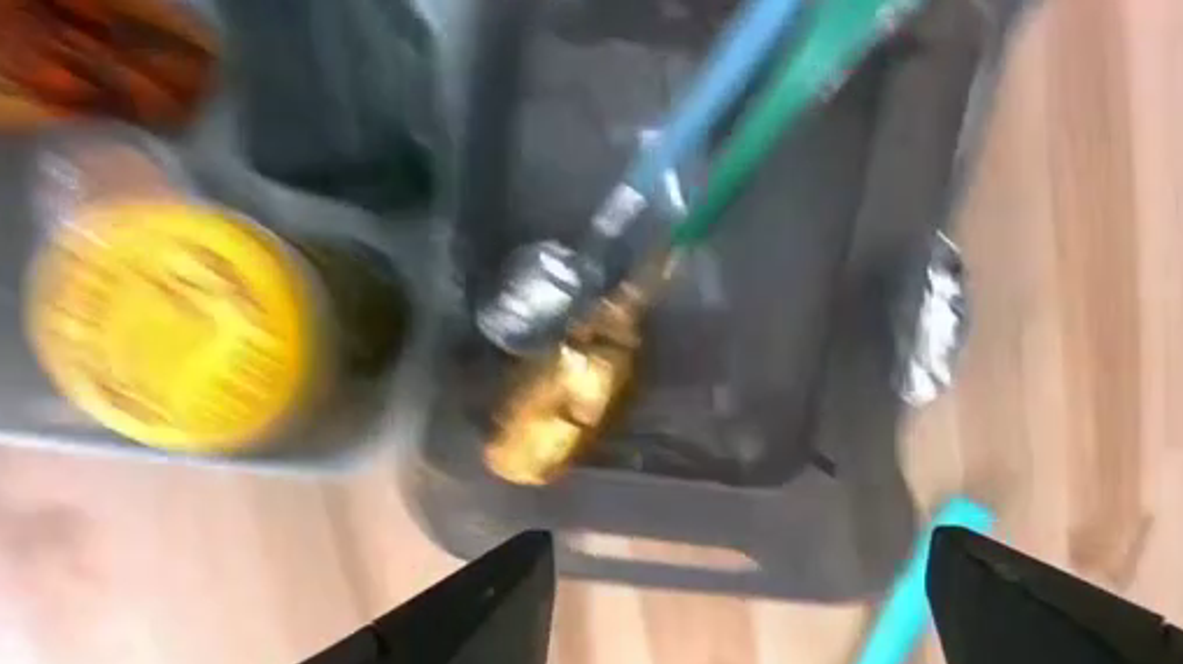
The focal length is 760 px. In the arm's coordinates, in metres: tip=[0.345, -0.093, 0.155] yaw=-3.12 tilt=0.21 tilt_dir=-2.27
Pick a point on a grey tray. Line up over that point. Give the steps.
Grey tray: pixel (718, 469)
Where the gripper would land: (644, 394)
Error right in the image ≈ 0.026 m
Error up in the image ≈ -0.029 m
Image right, in the arm's axes = (cos(yaw), sin(yaw)) = (cos(-3.12), sin(-3.12)) = (-1.000, -0.022)
Image up, in the arm's axes = (-sin(yaw), cos(yaw)) = (0.022, -1.000)
Move = error right · image right + error up · image up = 0.026 · (-1.000, -0.022) + (-0.029) · (0.022, -1.000) = (-0.027, 0.028) m
Goal = tip + move = (0.345, -0.093) + (-0.027, 0.028) = (0.318, -0.065) m
Length of the move = √((-0.027)² + 0.028²) = 0.039 m
Lined up before moving (within 0.02 m)? 0.039 ≥ 0.02, so no
